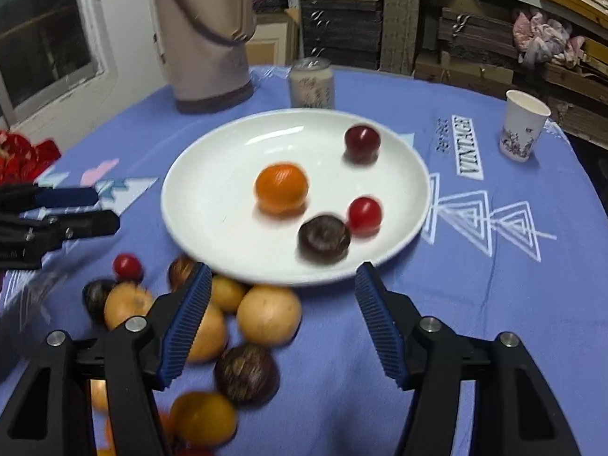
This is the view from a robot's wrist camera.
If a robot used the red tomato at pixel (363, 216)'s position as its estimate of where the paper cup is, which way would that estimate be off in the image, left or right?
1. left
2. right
1. left
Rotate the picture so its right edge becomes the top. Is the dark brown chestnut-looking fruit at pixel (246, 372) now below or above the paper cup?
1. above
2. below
2. below
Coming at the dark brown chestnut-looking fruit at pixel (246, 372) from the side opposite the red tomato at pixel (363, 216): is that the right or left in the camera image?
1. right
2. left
2. left
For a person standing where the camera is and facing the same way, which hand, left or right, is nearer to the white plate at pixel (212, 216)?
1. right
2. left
2. left
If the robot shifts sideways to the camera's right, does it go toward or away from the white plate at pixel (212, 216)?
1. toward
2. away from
2. away from
